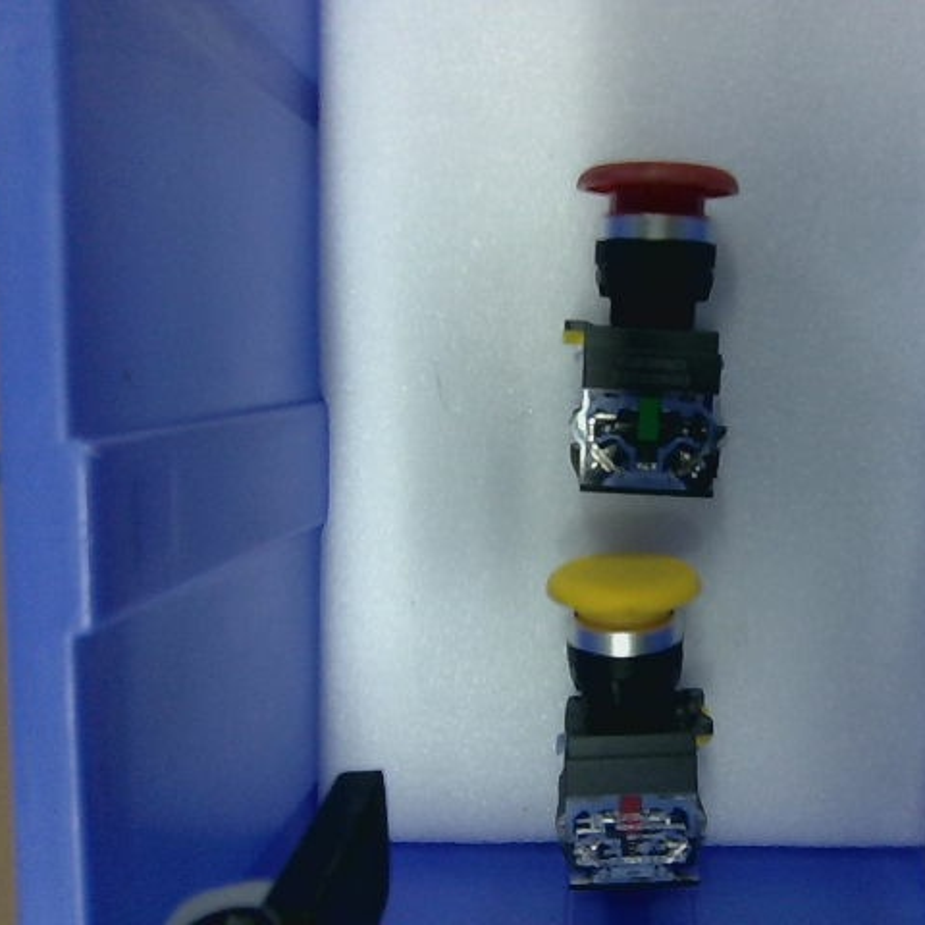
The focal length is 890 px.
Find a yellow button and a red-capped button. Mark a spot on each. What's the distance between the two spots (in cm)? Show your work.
Yellow button: pixel (617, 592), depth ≈ 21.7 cm
Red-capped button: pixel (663, 187), depth ≈ 19.9 cm
Gap across the image ≈ 9.3 cm
Depth gap = 21.7 - 19.9 = 1.8 cm
Distance = sqrt(gap across the image^2 + depth gap^2) = sqrt(9.3^2 + 1.8^2) = 9.5 cm
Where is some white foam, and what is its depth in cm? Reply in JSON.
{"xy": [467, 110], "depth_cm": 23.2}
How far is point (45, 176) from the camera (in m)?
0.132
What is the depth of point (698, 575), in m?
0.228
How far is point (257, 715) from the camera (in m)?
0.207
